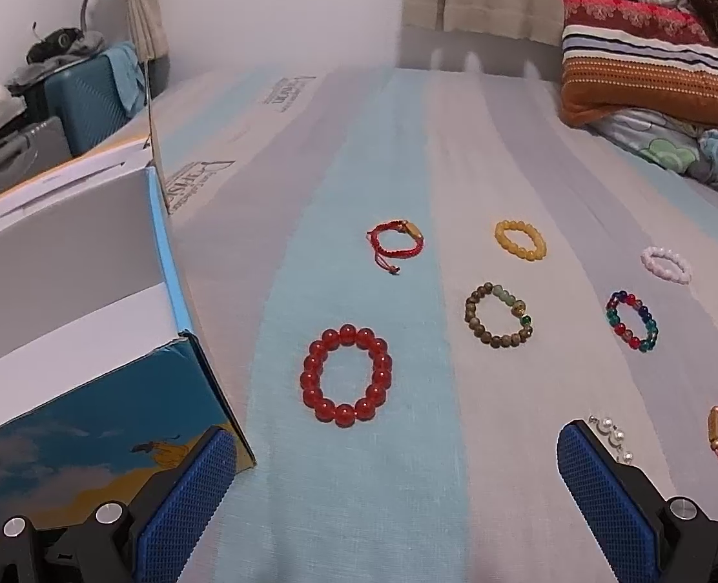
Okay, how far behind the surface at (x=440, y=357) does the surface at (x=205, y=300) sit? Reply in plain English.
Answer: Looks like 5.9 centimetres.
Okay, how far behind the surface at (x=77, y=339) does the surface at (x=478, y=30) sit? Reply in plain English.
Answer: Looks like 64.1 centimetres.
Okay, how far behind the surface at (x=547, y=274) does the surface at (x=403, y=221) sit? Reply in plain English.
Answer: Looks like 6.6 centimetres.
